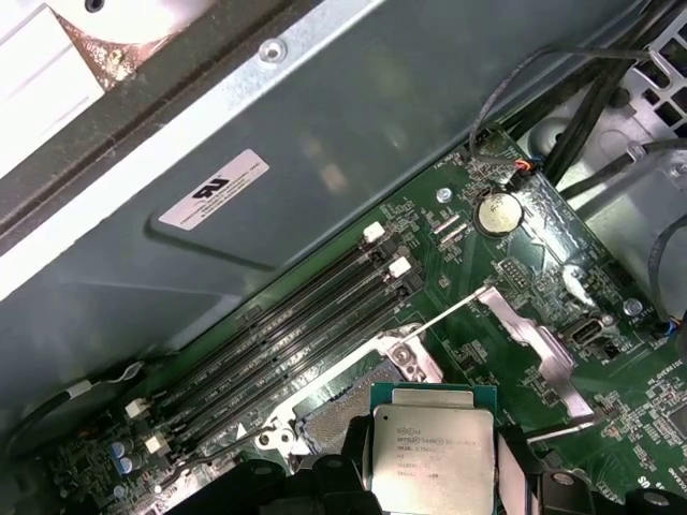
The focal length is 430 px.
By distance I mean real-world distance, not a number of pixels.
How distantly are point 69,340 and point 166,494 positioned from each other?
0.413 feet

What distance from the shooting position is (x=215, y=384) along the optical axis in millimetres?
221

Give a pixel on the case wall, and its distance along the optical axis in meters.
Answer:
[323, 161], 0.137 meters

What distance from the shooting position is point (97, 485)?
0.226m

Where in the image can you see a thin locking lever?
(459, 305)

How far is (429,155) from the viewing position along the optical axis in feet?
0.675

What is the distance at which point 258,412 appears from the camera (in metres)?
0.216

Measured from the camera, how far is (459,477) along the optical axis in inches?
5.50

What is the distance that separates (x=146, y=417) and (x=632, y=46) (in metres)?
0.297

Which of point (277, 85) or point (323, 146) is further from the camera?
point (323, 146)

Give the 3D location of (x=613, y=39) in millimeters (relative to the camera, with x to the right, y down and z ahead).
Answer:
(134, -112, 207)

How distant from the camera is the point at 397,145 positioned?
0.167 meters

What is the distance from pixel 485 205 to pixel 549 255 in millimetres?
38

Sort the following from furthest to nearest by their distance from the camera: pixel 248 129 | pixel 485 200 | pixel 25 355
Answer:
pixel 485 200 > pixel 25 355 > pixel 248 129

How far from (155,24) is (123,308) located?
0.656 ft

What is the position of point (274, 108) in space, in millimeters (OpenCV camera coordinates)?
(-15, -35, 95)

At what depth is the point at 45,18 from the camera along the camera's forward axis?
11.21 inches

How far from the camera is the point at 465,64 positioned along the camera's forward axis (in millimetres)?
140

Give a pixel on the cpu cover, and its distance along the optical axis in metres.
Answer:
(534,341), 0.150 metres

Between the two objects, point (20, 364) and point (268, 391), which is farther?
point (268, 391)
